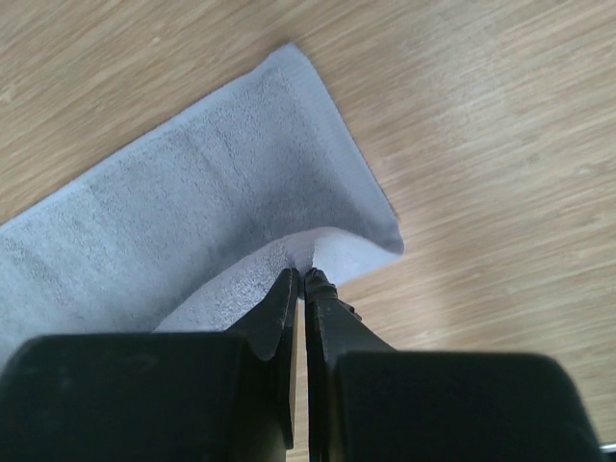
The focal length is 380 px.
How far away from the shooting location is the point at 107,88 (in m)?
0.210

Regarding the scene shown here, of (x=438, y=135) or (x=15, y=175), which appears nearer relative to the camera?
(x=438, y=135)

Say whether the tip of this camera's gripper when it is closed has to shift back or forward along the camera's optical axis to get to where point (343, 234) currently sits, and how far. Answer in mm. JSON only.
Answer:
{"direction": "forward", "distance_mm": 74}

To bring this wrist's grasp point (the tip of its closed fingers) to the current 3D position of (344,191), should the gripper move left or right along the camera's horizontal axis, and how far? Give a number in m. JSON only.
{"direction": "right", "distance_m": 0.023}

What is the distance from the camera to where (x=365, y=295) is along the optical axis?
264 millimetres

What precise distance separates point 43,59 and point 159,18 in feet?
0.239

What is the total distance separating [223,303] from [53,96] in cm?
15.6

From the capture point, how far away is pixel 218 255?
259mm

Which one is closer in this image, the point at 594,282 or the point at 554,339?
the point at 594,282

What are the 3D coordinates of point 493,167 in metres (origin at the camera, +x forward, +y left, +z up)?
(0.211, -0.103, 0.035)

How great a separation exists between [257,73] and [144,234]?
13.4 cm

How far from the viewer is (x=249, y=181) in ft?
0.754

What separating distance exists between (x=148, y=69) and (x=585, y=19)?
21.7 cm

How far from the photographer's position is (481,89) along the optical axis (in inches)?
7.54

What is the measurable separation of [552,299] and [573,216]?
0.207 ft

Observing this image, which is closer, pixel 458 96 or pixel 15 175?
pixel 458 96

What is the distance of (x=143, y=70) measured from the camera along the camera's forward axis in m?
0.203

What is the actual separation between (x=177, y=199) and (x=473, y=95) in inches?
7.18

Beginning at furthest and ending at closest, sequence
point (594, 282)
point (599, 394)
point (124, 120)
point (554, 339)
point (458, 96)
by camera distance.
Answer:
point (599, 394)
point (554, 339)
point (594, 282)
point (124, 120)
point (458, 96)

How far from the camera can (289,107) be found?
0.205 meters

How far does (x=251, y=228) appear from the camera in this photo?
0.806 ft

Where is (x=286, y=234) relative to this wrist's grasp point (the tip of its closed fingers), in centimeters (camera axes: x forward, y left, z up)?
(9.6, 1.2, 1.6)

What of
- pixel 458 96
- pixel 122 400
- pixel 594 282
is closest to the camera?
pixel 122 400

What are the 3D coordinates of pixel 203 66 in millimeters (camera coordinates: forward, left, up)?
(199, 56, 87)

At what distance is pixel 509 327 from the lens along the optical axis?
265 millimetres

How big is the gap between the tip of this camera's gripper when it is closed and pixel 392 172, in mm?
100

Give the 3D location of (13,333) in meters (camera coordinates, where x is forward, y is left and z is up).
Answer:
(0.318, 0.252, -0.088)
